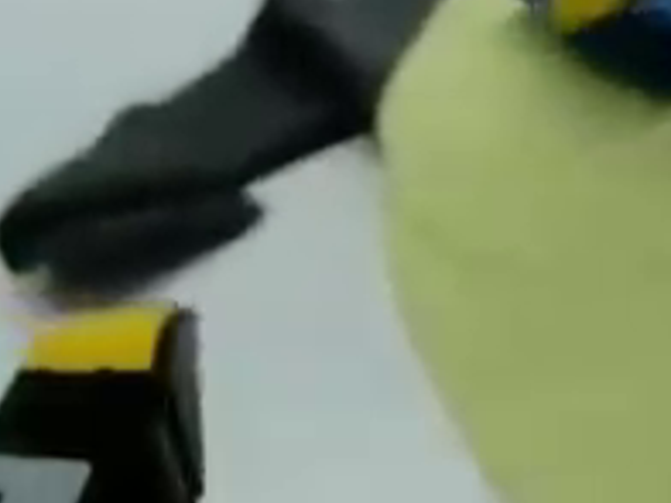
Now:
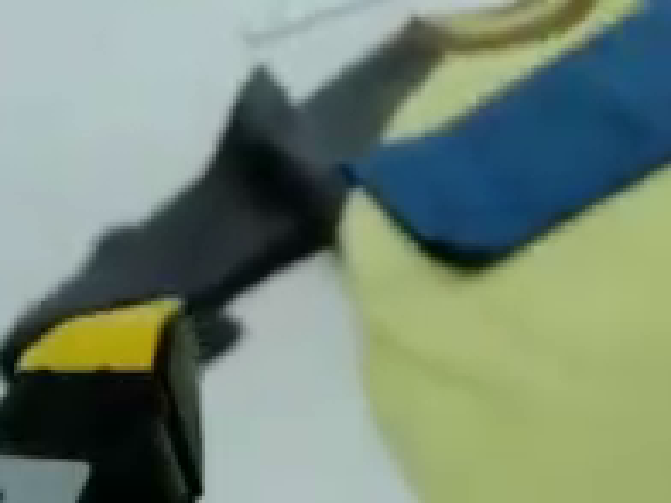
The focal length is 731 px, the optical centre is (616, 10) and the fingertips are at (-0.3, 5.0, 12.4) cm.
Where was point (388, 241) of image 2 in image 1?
[423, 134]
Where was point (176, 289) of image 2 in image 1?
[197, 168]
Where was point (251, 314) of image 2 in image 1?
[276, 195]
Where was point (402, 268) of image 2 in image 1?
[436, 162]
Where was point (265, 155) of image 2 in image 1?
[301, 39]
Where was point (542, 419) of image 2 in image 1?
[575, 325]
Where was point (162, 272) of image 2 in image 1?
[184, 149]
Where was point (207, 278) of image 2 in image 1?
[231, 157]
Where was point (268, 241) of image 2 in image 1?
[300, 123]
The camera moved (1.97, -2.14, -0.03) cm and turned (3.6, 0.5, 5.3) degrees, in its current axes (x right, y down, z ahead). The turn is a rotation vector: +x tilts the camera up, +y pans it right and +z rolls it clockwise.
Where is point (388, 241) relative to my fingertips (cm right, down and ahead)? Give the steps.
In image 1: (423, 134)
Lens distortion: too large to triangulate
Estimated depth ≈ 27.4 cm
Right of the camera ≈ -9.2 cm
Down from the camera ≈ 9.3 cm
From the fingertips = (right, down, depth) - fingertips = (-9.2, 9.3, 27.4) - (-0.3, 5.0, 12.4) = (-8.9, 4.3, 15.0) cm
Between the fingers? no
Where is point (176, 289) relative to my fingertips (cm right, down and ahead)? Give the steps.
In image 1: (197, 168)
Lens distortion: too large to triangulate
Estimated depth ≈ 24.3 cm
Right of the camera ≈ -18.0 cm
Down from the camera ≈ 11.4 cm
From the fingertips = (right, down, depth) - fingertips = (-18.0, 11.4, 24.3) - (-0.3, 5.0, 12.4) = (-17.7, 6.4, 11.9) cm
Between the fingers? no
